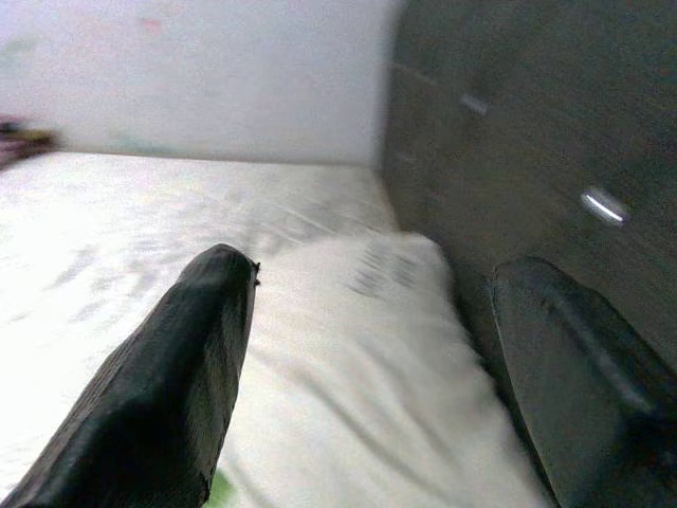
Could you estimate how far point 592,32 is from the camera? No need to be exact.
Answer:
approx. 335mm
Find the distance between point 217,196 and point 134,303. No need to be exact.
Answer:
approx. 474mm
Compare the depth of point 516,303 and point 344,367; which is closer to the camera?
Answer:
point 516,303
Could you estimate how far point 54,262 is from the camera? No need to be exact.
Answer:
approx. 827mm
how far away is point 134,303 from the camera in this shot
No need to be exact.
Answer:
approx. 734mm
Which is the far one, point 538,399 or point 217,196?
Answer:
point 217,196
